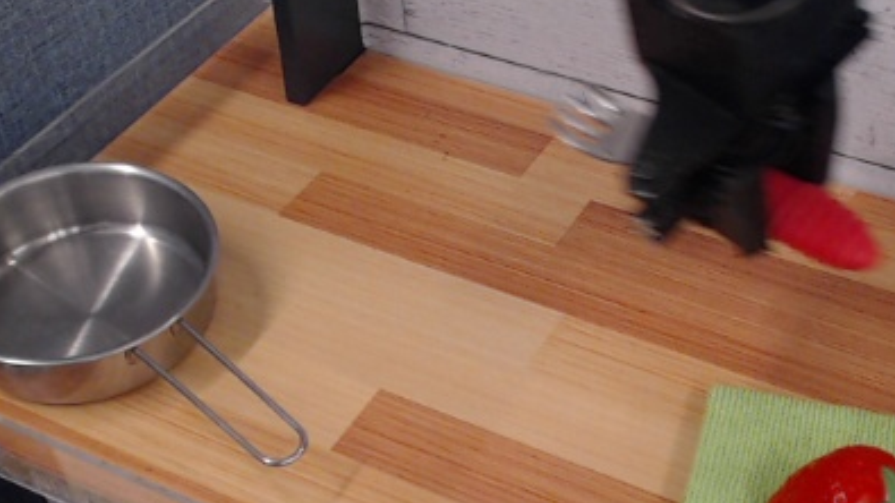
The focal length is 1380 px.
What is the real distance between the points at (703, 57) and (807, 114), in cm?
5.4
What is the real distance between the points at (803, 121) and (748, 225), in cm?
3.8
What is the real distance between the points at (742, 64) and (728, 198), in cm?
4.7
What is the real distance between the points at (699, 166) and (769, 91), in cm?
3.0
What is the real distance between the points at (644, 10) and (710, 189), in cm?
5.7
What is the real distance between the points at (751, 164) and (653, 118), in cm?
3.3
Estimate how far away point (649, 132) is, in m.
0.399
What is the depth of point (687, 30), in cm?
38.5
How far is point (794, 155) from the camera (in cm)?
45.3
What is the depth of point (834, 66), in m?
0.418
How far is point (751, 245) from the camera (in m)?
0.442
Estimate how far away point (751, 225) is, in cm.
43.1
